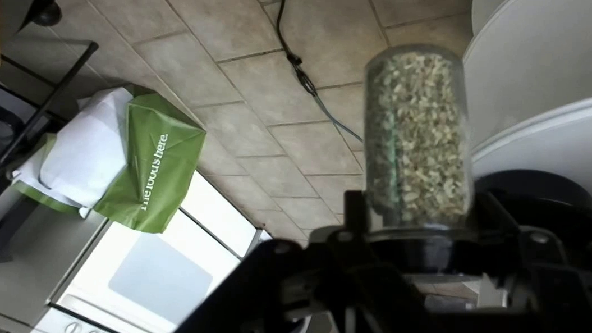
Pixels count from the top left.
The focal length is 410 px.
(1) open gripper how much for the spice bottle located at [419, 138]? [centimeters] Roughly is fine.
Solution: Roughly 4 centimeters.
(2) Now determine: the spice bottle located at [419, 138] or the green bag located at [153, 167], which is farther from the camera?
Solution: The green bag.
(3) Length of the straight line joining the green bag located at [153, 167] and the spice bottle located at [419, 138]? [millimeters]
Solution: Roughly 1639 millimeters.
